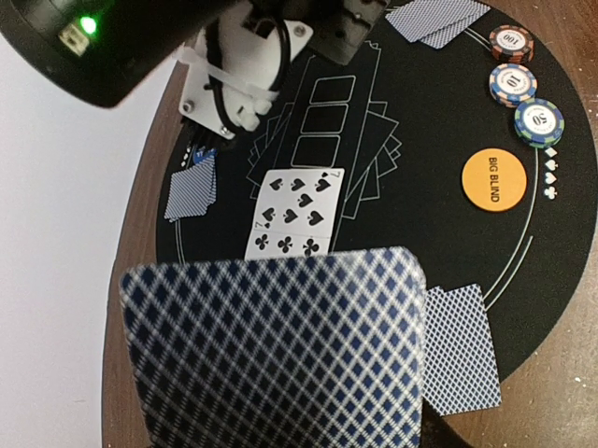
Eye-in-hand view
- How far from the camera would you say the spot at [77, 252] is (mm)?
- roughly 394 mm
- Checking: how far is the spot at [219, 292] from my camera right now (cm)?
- roughly 5.3 cm
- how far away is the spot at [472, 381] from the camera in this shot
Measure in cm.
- roughly 17.5 cm
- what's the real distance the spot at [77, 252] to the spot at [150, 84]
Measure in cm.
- roughly 32.2 cm
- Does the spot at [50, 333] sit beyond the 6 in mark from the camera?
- yes
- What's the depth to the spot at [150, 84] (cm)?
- roughly 48.3 cm
